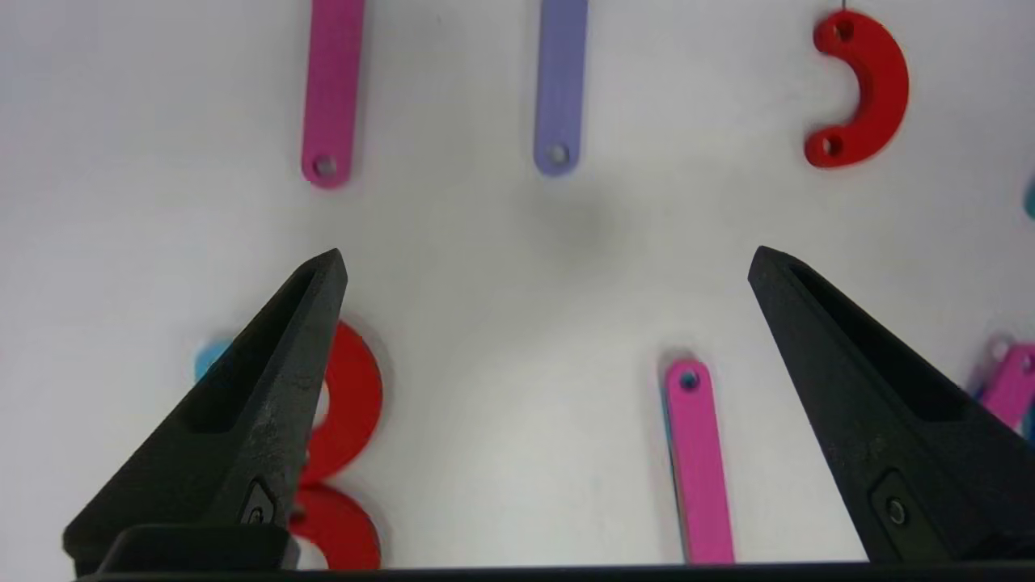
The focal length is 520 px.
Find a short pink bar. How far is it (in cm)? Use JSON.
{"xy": [330, 97], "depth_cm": 19.8}
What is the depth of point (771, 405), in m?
0.240
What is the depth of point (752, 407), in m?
0.239
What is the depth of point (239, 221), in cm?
20.6
